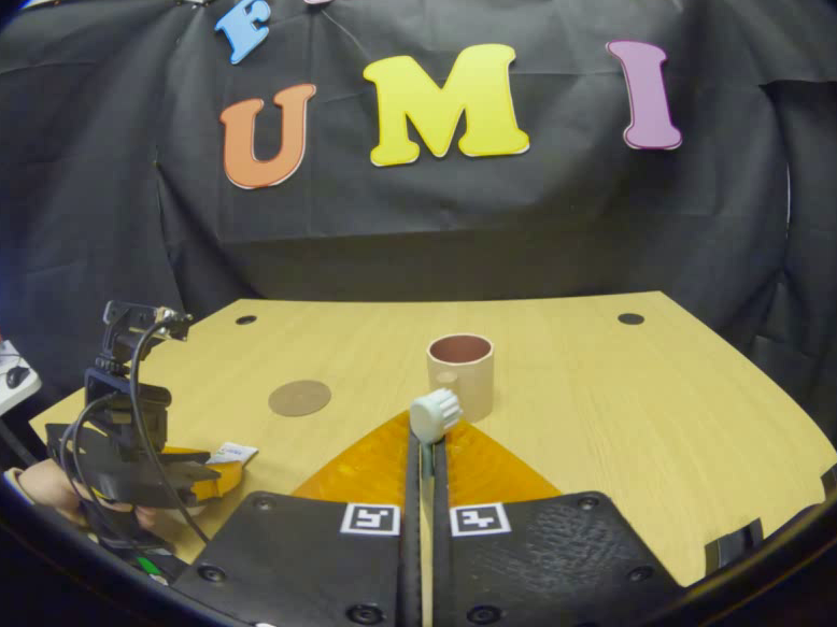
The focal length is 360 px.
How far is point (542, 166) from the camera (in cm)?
65.7
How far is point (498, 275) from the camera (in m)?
0.75
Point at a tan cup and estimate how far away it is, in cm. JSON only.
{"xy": [458, 352], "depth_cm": 42.1}
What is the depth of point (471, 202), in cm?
71.2
